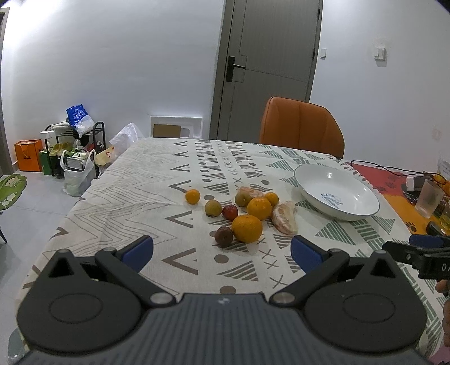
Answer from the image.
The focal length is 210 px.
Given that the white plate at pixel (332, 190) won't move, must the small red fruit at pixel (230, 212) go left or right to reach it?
right
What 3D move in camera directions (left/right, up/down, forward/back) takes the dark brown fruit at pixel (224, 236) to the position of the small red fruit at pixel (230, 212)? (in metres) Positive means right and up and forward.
(0.010, 0.026, 0.053)
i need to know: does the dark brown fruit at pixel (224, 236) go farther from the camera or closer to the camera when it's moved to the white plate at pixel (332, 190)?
farther
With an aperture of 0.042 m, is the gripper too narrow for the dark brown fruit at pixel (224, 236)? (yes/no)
No.
